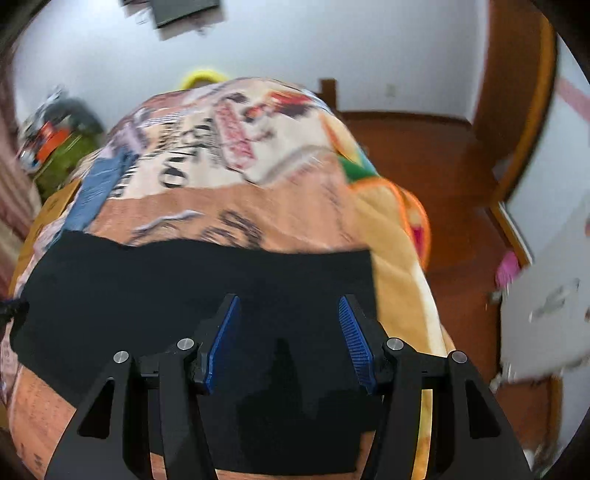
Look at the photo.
depth to the wooden floor at column 434, row 155 = 1158 millimetres
the spot at pixel column 301, row 280 vs the spot at pixel column 297, row 405 depth delta = 61 millimetres
the spot at pixel column 183, row 174 z-depth = 328 millimetres
the spot at pixel column 195, row 359 depth from viewpoint = 70 millimetres
measured distance the spot at pixel column 183, row 174 to the wooden floor at column 434, row 155 = 1467 millimetres
the spot at pixel column 271, row 282 or the spot at pixel column 159, row 176 in front = the spot at pixel column 271, row 282
the spot at pixel column 247, row 343 depth (from camera) = 186 millimetres
est. distance the spot at pixel column 301, row 280 to the spot at pixel column 159, row 176 = 300 millimetres
